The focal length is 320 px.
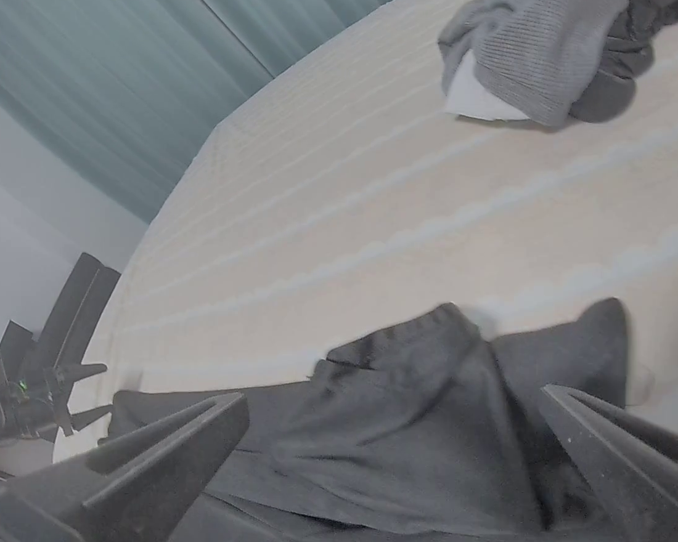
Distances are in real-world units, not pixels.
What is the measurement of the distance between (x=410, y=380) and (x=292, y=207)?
282mm

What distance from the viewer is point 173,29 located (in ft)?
3.894

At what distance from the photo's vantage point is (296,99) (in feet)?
2.309

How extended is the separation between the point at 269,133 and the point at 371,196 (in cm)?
47.5

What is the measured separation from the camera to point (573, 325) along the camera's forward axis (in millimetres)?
130

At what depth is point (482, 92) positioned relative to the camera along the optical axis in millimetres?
222

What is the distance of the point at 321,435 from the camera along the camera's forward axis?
19.5 cm

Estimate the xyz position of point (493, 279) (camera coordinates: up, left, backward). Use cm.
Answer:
(-0.6, -9.4, -18.2)

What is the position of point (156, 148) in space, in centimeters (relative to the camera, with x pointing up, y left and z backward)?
(74.2, 117.5, -181.8)

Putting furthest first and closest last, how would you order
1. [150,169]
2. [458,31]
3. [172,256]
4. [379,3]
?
[150,169], [379,3], [172,256], [458,31]

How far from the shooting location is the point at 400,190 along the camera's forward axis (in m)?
0.280

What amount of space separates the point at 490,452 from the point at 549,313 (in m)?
0.079

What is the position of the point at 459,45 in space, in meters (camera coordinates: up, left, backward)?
(0.235, -0.121, -0.269)

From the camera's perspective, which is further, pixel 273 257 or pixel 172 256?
pixel 172 256

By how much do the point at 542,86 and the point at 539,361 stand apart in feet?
0.586

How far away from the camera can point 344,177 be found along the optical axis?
356 mm

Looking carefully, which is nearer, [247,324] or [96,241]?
[247,324]

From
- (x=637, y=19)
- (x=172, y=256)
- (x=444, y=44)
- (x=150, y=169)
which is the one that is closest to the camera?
(x=637, y=19)

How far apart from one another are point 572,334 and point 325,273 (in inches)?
8.13

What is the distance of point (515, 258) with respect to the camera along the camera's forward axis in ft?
0.583

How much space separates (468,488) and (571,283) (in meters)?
0.118

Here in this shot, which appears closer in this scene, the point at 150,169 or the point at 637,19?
the point at 637,19

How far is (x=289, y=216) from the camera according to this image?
392mm
